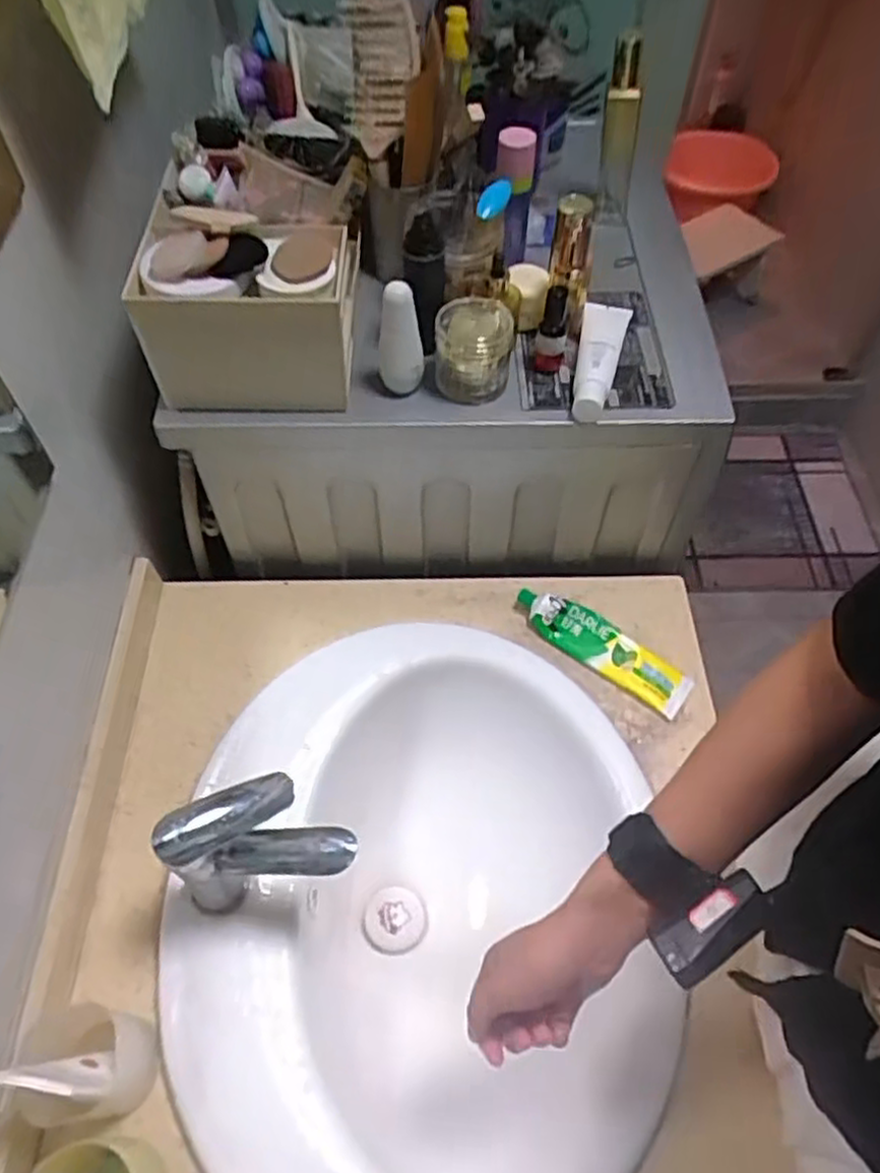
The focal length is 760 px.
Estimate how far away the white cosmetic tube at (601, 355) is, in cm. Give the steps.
Edges: (609, 306), (589, 423)
Physical size ≈ 11.9 cm
Size in pixels = √((609 - 589)² + (423 - 306)²) = 119 px
Depth = focal length · physical size / size in pixels = 760 · 11.9 / 119 = 76.0 cm
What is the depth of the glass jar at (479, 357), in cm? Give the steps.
Edges: (474, 296), (474, 405)
Physical size ≈ 10.5 cm
Size in pixels = 405 - 296 = 109 px
Depth = focal length · physical size / size in pixels = 760 · 10.5 / 109 = 73.2 cm
